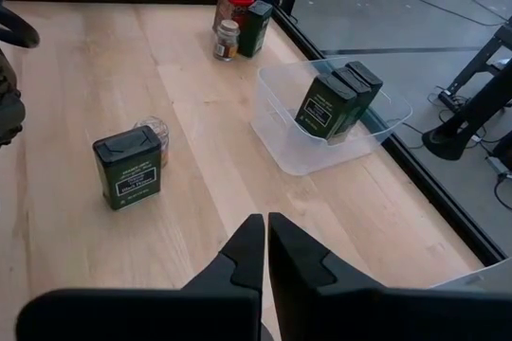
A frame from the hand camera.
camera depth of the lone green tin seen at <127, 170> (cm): 29.0
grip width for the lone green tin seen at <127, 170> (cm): 5.9
